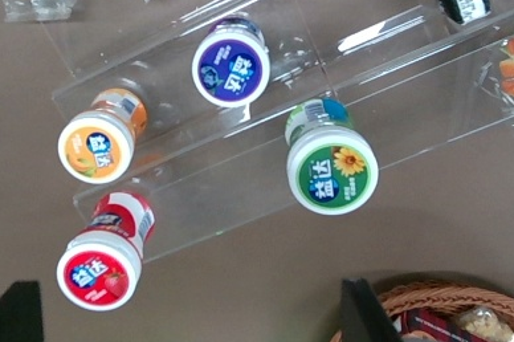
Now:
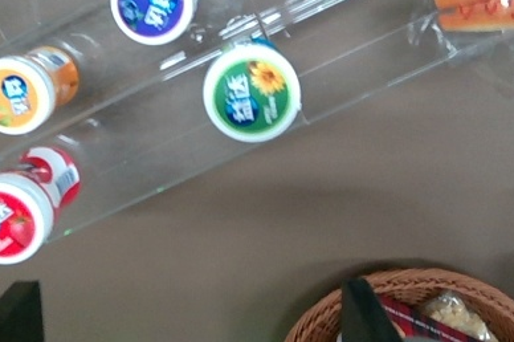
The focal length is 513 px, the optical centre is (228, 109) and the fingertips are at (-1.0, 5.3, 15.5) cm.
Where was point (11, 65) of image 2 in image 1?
[95, 123]
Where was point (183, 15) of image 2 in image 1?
[261, 81]
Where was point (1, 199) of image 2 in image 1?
[98, 257]
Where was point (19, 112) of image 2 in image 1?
[102, 164]
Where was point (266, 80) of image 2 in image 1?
[348, 163]
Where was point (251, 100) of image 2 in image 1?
[332, 180]
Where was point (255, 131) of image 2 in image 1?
[333, 206]
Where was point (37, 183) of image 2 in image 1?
[126, 238]
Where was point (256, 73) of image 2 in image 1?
[338, 157]
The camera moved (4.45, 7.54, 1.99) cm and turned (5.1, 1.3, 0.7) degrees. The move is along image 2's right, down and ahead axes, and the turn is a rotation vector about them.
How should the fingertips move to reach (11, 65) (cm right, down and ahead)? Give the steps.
Same point in image 1: (95, 123)
Lens distortion: small
With the camera's turn undone = (95, 123) rotated by (-5.1, -1.3, -0.7) degrees = (82, 171)
Disparity in y = 171 − 65 = 106 px
Pixels from centre = 171 − 109 = 62 px
Depth = (focal length × move down − pixels from centre × move ahead) ÷ disparity = (513 × 7.54 − 62 × 1.99) ÷ 106 = (3868.02 − 123.38) ÷ 106 = 3744.64 ÷ 106 = 35.3 cm
Right of the camera = (x − centre x) × depth ÷ focal length = (11 − 228) × 35.3 ÷ 513 = -14.9 cm
Down from the camera = (y − centre y) × depth ÷ focal length = (65 − 109) × 35.3 ÷ 513 = -3.0 cm
Offset = (right, down, depth) − fingertips = (-14.9, -3.0, 35.3) − (-1.0, 5.3, 15.5) = (-13.9, -8.3, 19.8) cm
Would the fingertips close on that exact spot? no
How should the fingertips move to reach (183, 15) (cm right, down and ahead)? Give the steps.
Same point in image 1: (261, 81)
Lens distortion: small
With the camera's turn undone = (261, 81) rotated by (-5.1, -1.3, -0.7) degrees = (249, 126)
Disparity in y = 126 − 15 = 111 px
Pixels from centre = 126 − 109 = 17 px
Depth = (focal length × move down − pixels from centre × move ahead) ÷ disparity = (513 × 7.54 − 17 × 1.99) ÷ 111 = (3868.02 − 33.83) ÷ 111 = 3834.19 ÷ 111 = 34.5 cm
Right of the camera = (x − centre x) × depth ÷ focal length = (183 − 228) × 34.5 ÷ 513 = -3.0 cm
Down from the camera = (y − centre y) × depth ÷ focal length = (15 − 109) × 34.5 ÷ 513 = -6.3 cm
Offset = (right, down, depth) − fingertips = (-3.0, -6.3, 34.5) − (-1.0, 5.3, 15.5) = (-2.0, -11.6, 19.0) cm
Would the fingertips close on that exact spot? no
